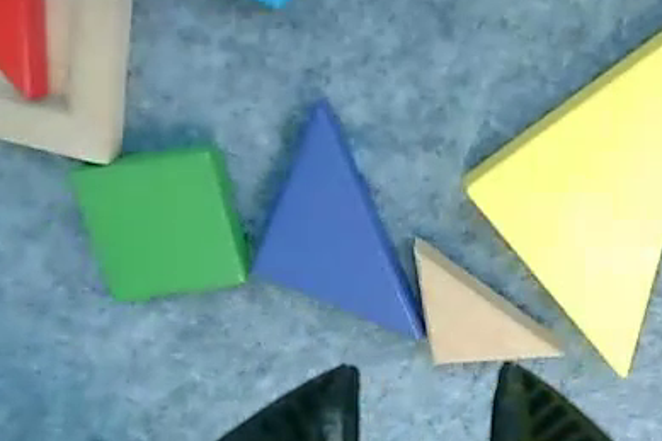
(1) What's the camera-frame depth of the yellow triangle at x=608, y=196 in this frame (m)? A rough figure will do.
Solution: Looks like 0.18 m.
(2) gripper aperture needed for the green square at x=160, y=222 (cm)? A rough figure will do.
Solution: Around 4 cm across.
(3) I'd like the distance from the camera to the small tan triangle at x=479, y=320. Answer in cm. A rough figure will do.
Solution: Maybe 19 cm.
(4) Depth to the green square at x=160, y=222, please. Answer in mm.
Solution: 186 mm.
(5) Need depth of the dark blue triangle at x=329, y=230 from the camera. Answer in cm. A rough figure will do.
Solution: 19 cm or so.
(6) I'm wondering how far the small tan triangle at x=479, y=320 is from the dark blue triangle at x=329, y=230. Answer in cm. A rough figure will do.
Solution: 4 cm or so.
